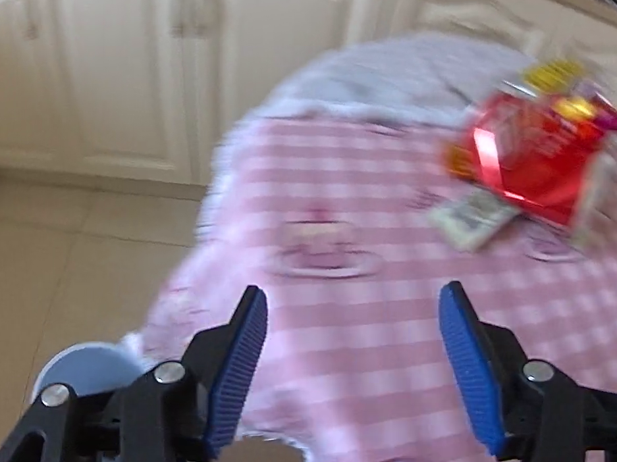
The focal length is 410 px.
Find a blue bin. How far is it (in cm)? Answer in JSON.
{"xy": [83, 363], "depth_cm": 54.0}
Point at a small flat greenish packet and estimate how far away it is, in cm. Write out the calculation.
Position in the image: (470, 220)
Opposite edges: (458, 199), (492, 237)
Apparent span = sqrt((492 - 458)^2 + (237 - 199)^2) = 51 px
True span ≈ 3.4 cm
Depth = focal length * true span / apparent span = 410 * 3.4 / 51 = 27.3 cm
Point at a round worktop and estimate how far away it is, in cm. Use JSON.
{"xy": [545, 311], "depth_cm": 21.3}
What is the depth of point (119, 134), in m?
0.936
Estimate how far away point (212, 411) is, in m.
0.070
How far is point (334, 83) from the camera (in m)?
0.348
